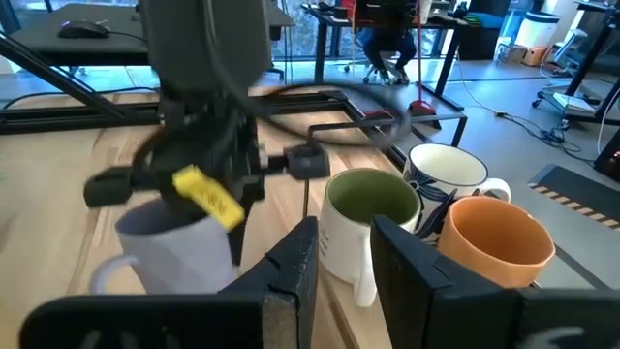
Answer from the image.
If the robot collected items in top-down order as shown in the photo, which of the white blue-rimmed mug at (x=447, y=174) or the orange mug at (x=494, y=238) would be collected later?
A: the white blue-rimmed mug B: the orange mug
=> B
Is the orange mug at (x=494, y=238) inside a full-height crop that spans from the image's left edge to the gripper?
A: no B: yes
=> A
